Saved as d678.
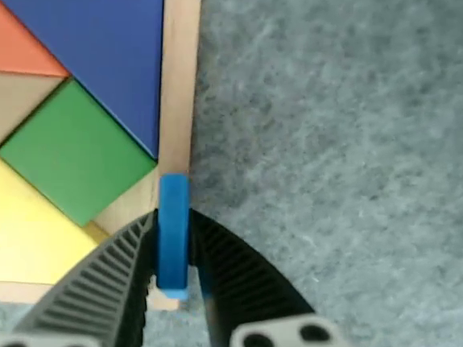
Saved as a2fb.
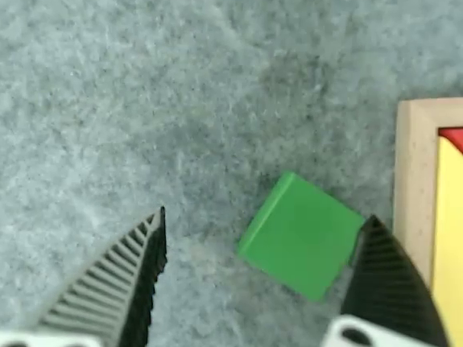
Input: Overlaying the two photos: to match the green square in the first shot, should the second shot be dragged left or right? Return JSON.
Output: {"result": "left"}
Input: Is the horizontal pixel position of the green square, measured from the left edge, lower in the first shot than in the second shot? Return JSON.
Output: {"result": "yes"}
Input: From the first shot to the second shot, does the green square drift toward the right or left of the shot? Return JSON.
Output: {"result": "right"}
